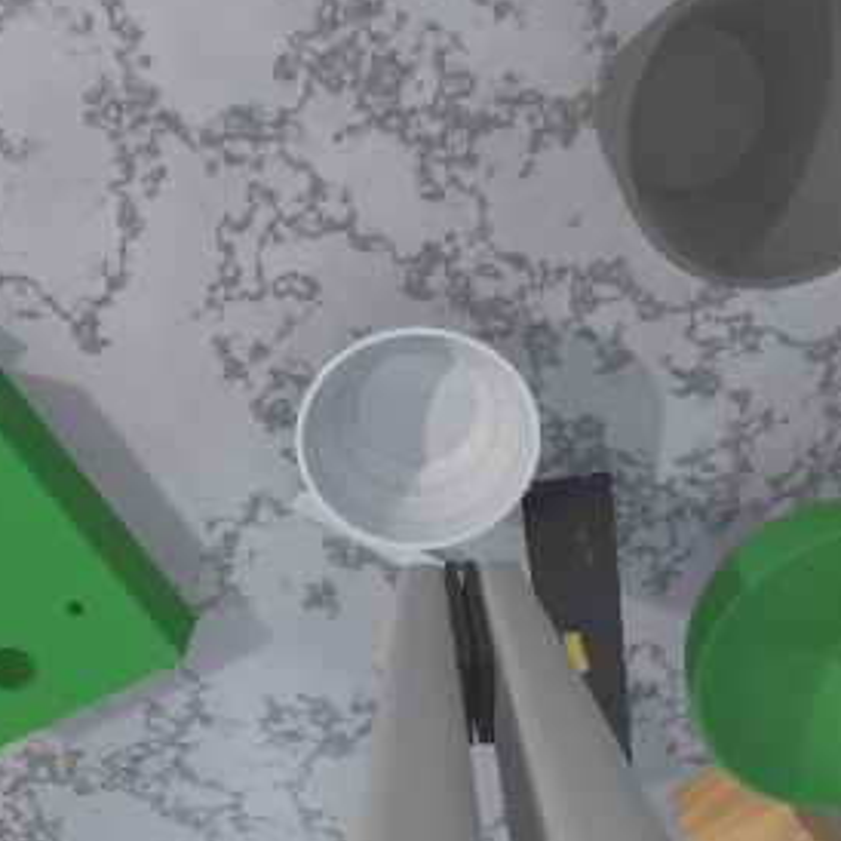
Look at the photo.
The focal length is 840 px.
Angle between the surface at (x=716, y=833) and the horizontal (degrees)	90°
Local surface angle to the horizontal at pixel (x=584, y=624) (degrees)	90°
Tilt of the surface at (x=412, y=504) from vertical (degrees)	31°
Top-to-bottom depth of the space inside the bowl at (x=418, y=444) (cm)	3.0 centimeters
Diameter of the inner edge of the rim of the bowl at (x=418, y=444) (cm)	7.6 centimeters
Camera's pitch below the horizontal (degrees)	66°
